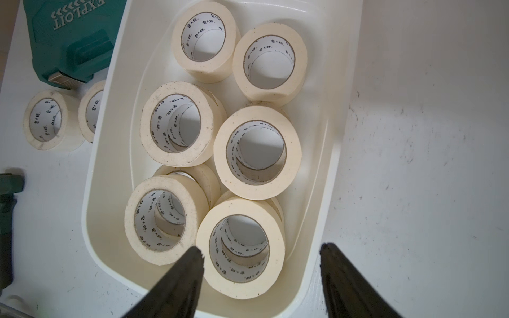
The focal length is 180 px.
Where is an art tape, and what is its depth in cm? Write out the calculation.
Position in the image: (257, 189)
Edges: (235, 194), (279, 112)
Apparent span = √((279 − 235)² + (194 − 112)²) = 93 px
Actual span ≈ 11.5 cm
Depth = focal length × actual span / apparent span = 180 × 11.5 / 93 = 22.3 cm
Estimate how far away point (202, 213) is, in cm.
25.1
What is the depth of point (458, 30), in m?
0.271
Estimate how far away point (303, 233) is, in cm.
25.6
